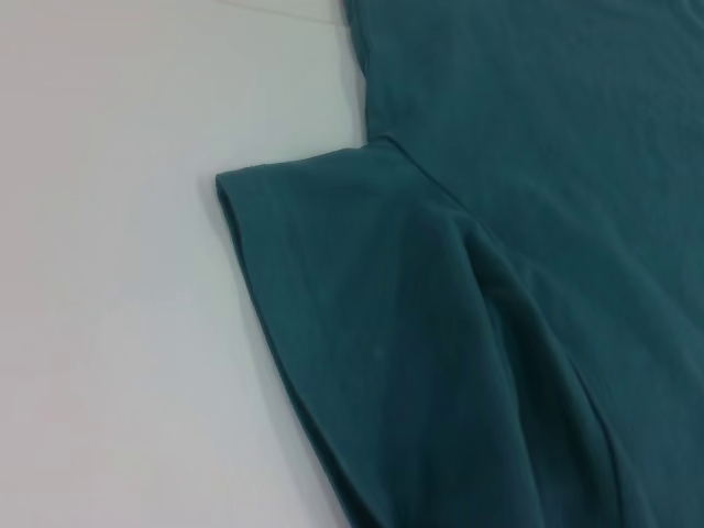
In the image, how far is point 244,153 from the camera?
0.866 ft

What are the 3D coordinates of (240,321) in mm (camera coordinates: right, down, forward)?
(-34, 18, 220)

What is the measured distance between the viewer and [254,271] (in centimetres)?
23.3

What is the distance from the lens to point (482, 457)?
0.215m

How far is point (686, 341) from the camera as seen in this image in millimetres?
281

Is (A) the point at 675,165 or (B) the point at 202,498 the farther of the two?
(A) the point at 675,165

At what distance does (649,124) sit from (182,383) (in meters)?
0.301

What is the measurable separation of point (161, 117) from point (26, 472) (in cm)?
14.1

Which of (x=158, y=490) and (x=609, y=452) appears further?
(x=609, y=452)

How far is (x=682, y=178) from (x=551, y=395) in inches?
7.10

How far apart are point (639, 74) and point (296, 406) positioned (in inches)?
12.56

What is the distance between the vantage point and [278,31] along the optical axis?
0.317 meters

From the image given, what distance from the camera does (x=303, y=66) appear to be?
30.8 centimetres

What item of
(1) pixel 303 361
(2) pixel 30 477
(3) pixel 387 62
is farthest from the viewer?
(3) pixel 387 62

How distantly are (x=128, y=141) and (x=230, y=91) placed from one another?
5.4 cm

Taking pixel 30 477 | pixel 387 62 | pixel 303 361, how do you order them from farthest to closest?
pixel 387 62 → pixel 303 361 → pixel 30 477

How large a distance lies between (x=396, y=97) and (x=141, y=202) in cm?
13.7

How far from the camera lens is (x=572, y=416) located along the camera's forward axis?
233 millimetres

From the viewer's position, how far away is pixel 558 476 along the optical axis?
22.6cm

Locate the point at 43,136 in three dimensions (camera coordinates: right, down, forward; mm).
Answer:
(-105, -46, 236)

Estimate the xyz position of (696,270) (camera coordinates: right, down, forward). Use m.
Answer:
(0.163, 0.001, 0.313)

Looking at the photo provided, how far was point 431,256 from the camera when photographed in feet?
0.857

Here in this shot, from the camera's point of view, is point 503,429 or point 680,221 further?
point 680,221
